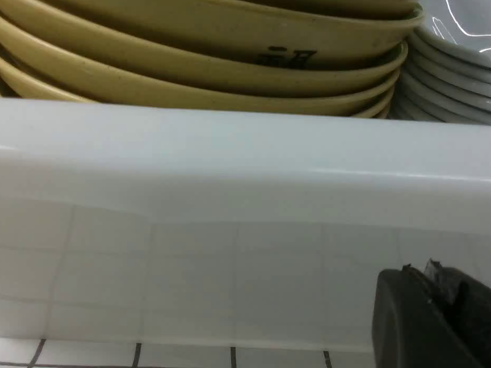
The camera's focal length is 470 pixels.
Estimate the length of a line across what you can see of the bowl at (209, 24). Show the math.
Actual span ≈ 13.2 cm
Edge pixels: (88, 17), (401, 40)
Span in pixels = √((401 - 88)² + (40 - 17)²) = 314 px
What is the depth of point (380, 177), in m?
0.130
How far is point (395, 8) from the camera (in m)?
0.196
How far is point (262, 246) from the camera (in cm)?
17.8
